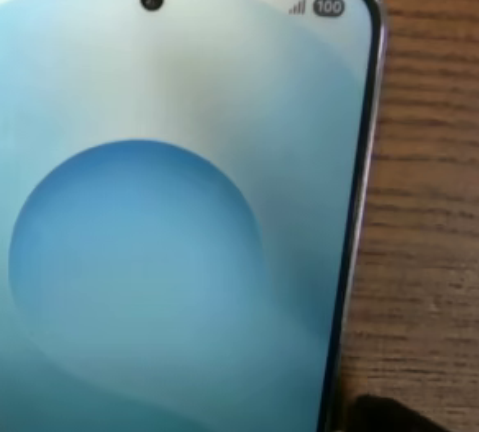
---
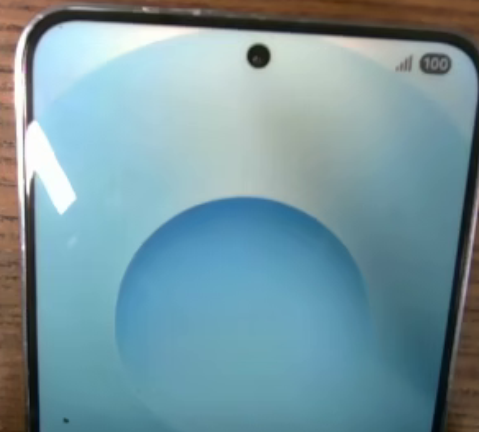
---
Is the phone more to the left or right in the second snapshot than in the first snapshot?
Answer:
Right.
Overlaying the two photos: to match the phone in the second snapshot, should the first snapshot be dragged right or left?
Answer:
Right.
